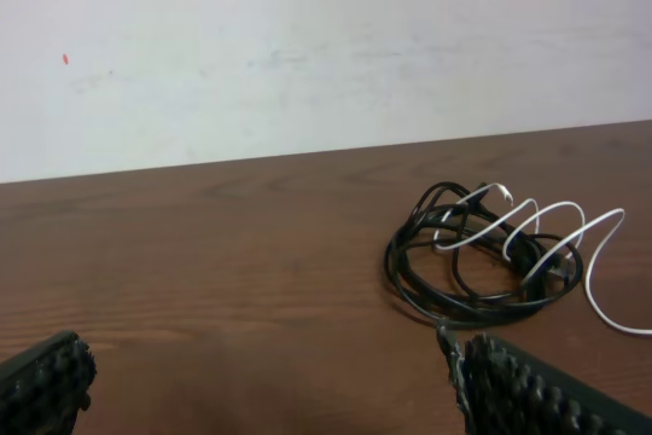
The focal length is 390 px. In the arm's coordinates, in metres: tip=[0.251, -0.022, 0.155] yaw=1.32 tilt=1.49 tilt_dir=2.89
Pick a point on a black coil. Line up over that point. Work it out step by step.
Black coil: pixel (471, 272)
Where the gripper would land: below the image
Error right in the image ≈ 0.172 m
Error up in the image ≈ 0.222 m
Image right, in the arm's axes = (cos(yaw), sin(yaw)) = (cos(1.32), sin(1.32)) = (0.248, 0.969)
Image up, in the arm's axes = (-sin(yaw), cos(yaw)) = (-0.969, 0.248)
Move = error right × image right + error up × image up = 0.172 × (0.248, 0.969) + 0.222 × (-0.969, 0.248) = (-0.172, 0.222) m
Goal = tip + move = (0.251, -0.022) + (-0.172, 0.222) = (0.079, 0.200) m
Distance to move = √((-0.172)² + 0.222²) = 0.281 m
Lined up before the move (within 0.02 m)? 0.281 ≥ 0.02, so no
